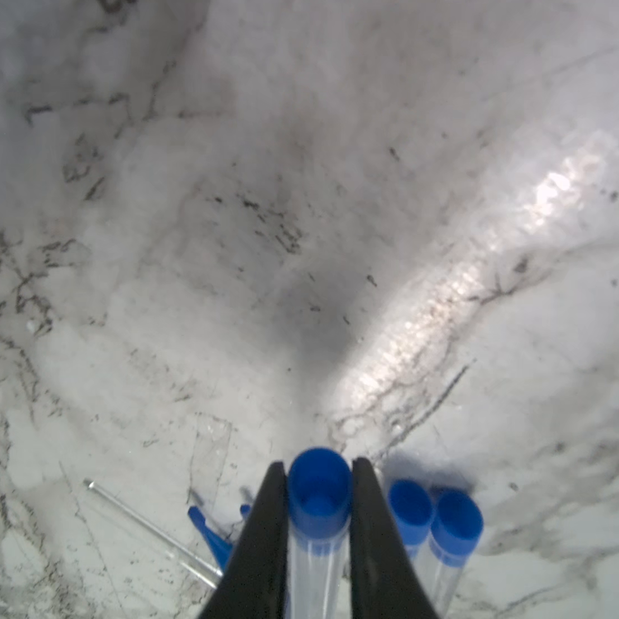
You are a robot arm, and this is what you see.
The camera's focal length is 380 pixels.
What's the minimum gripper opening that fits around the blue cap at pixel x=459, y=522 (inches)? 0.6 in.
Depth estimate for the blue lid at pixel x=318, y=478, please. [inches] 3.4 in.
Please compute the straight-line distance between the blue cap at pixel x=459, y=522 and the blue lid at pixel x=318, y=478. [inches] 2.5 in.
